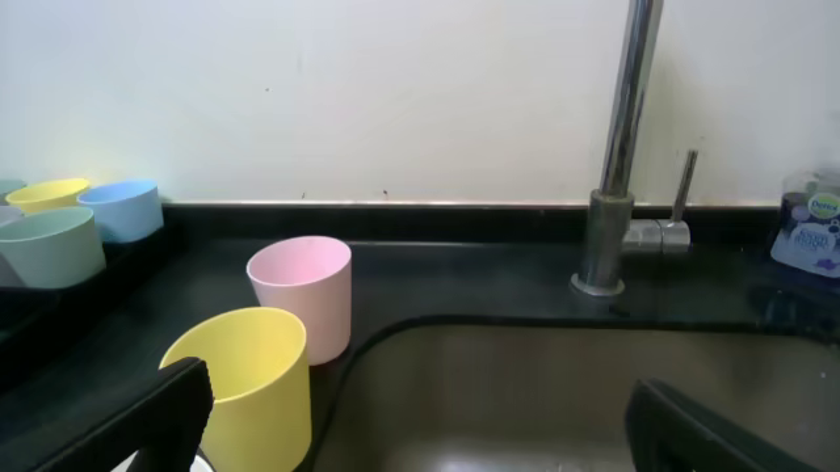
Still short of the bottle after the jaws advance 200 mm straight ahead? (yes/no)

yes

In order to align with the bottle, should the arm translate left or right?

Pretty sure it's right.

